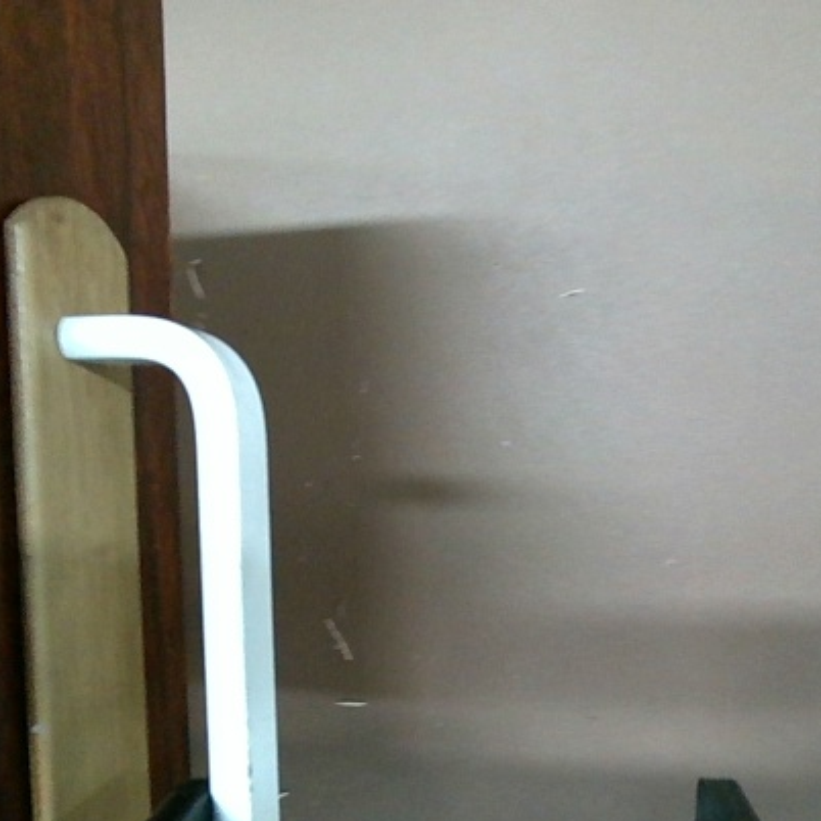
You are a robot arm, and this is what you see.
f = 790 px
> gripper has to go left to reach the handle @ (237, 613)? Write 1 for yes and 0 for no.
1
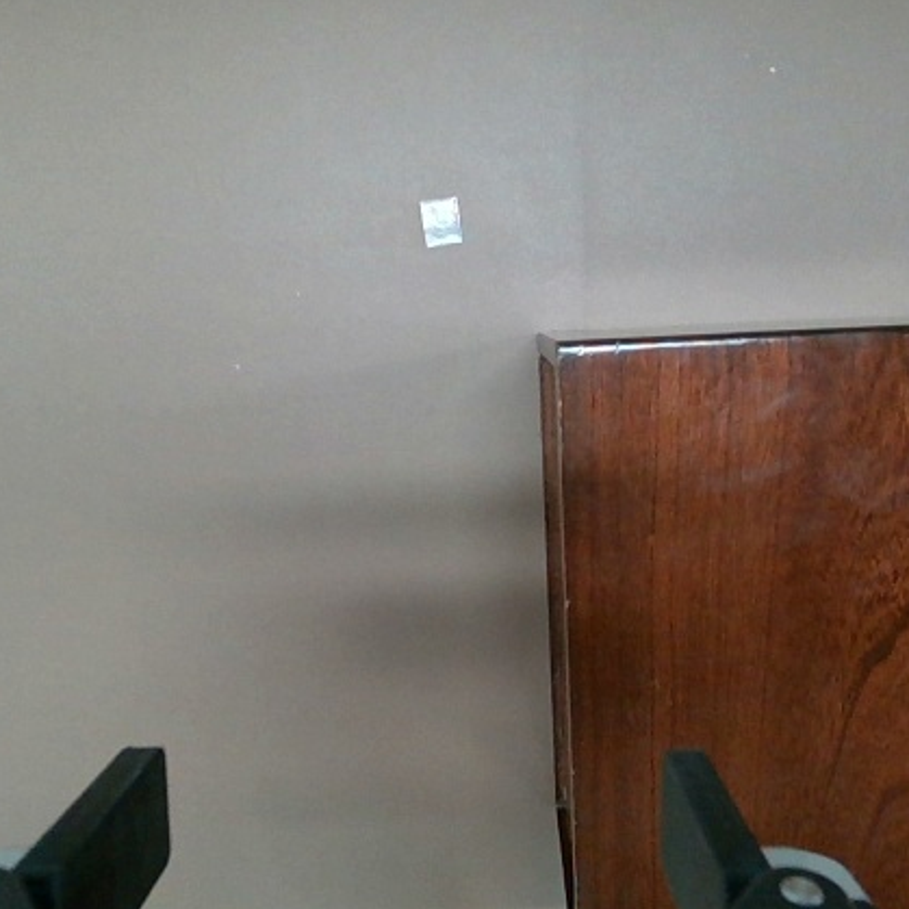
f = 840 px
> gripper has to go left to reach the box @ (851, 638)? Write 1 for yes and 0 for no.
0
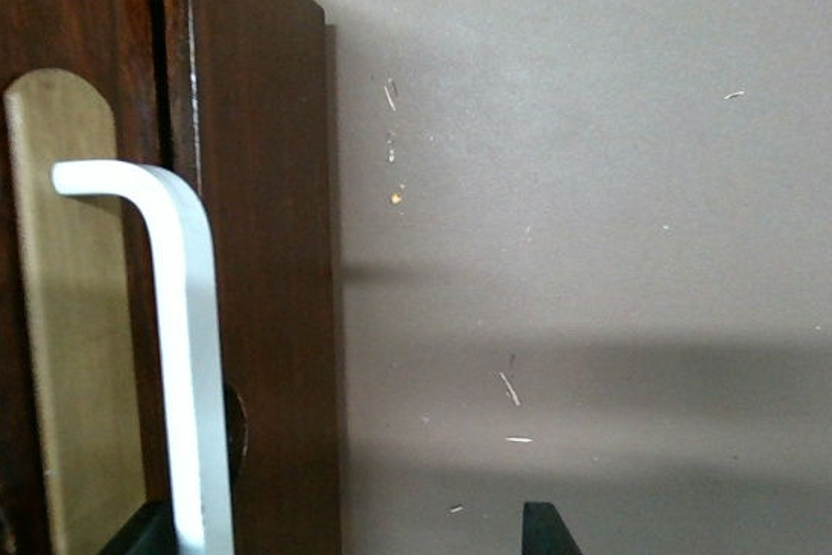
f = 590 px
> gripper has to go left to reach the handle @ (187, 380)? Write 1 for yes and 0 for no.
1
